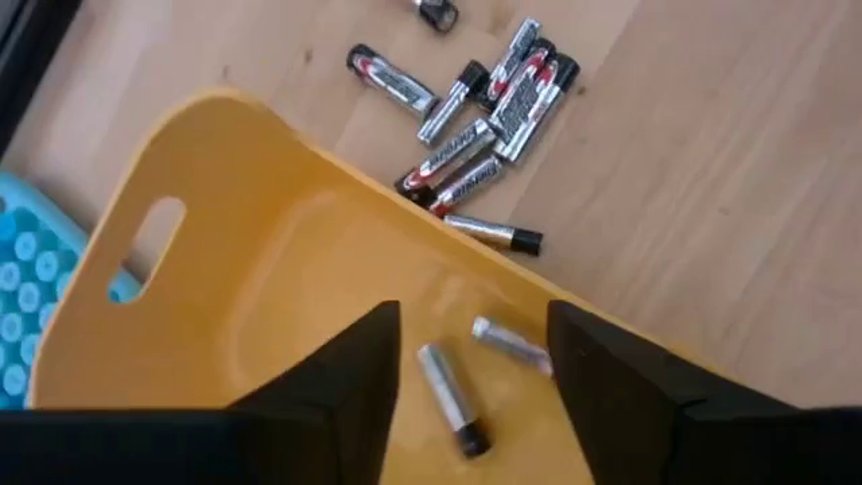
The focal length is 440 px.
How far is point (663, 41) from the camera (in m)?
0.19
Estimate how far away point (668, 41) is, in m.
0.19
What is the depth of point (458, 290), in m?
0.20
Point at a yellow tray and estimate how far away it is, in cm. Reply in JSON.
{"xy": [301, 244], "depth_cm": 22.0}
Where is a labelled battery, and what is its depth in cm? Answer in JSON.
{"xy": [472, 81], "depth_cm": 19.8}
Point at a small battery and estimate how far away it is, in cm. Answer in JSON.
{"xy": [369, 66], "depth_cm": 21.0}
